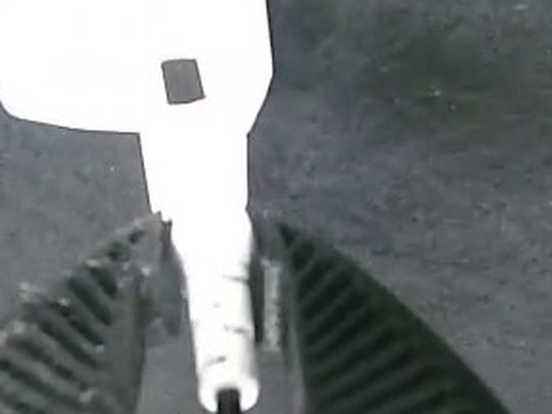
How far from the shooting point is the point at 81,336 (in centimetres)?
10.7

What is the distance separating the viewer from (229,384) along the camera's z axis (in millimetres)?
123

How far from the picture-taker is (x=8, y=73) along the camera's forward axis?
150 mm

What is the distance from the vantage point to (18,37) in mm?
146

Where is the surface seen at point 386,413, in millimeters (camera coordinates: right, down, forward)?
(12, 22, 96)

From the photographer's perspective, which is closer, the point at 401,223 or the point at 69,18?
the point at 69,18

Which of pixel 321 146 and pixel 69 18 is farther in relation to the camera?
pixel 321 146

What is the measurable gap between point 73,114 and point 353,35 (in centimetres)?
5.3

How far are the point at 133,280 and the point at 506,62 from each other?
83 mm

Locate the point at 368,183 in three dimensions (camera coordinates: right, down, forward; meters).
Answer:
(0.020, -0.005, 0.183)

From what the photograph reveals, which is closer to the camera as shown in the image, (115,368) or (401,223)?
(115,368)

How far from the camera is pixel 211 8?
137 millimetres

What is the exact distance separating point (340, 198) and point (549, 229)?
4.4cm

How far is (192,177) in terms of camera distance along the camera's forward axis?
13.7 cm

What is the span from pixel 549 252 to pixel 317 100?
6.1 cm

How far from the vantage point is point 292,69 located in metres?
0.17

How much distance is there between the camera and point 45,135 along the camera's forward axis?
0.19 m

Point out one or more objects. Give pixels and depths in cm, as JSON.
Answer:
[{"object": "white plug", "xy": [121, 35], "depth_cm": 14.1}]
